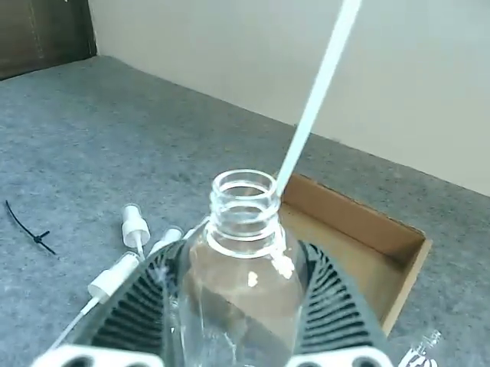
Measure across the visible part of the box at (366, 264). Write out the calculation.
Real size ≈ 12.9 cm
Endpoints: (285, 226), (412, 286)
Apparent size = √((412 − 285)² + (286 − 226)²) = 140 px
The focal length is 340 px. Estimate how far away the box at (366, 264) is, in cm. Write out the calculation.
Distance = focal length × real size / apparent size = 340 × 12.9 / 140 = 31.3 cm
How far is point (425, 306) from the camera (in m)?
0.286
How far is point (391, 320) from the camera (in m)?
0.229
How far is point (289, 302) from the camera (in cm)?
10.1
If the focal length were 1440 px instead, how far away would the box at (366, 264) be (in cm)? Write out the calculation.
Distance = focal length × real size / apparent size = 1440 × 12.9 / 140 = 132.7 cm
